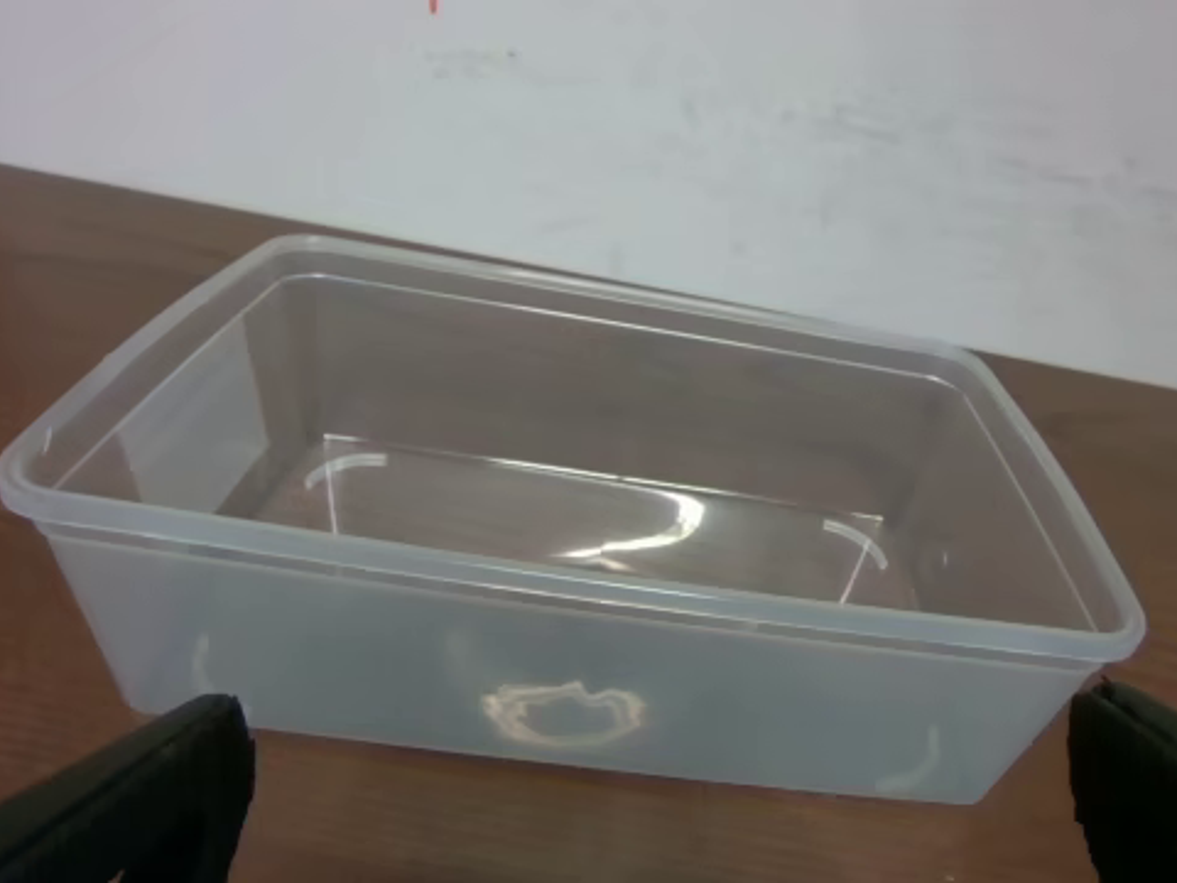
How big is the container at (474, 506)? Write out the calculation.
True span ≈ 31.6 cm
Edge pixels: (12, 445), (1132, 596)
Apparent span = √((1132 − 12)² + (596 − 445)²) = 1130 px
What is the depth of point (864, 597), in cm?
36.9
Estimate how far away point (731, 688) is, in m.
0.235
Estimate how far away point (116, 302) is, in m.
0.455
